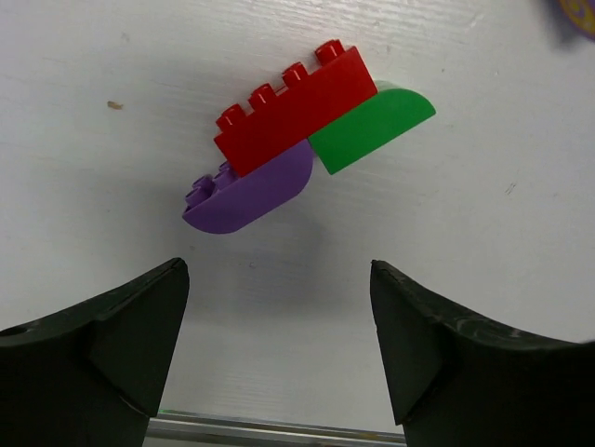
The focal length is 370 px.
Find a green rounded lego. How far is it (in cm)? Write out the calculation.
Pixel: (395, 109)
Edges: (316, 153), (415, 92)
Apparent size = sqrt((415 - 316)^2 + (153 - 92)^2) = 116 px
Real size ≈ 4.4 cm
Depth = focal length * real size / apparent size = 370 * 4.4 / 116 = 14.0 cm
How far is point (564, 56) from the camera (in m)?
0.160
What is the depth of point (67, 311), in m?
0.091
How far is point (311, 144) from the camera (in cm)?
14.5
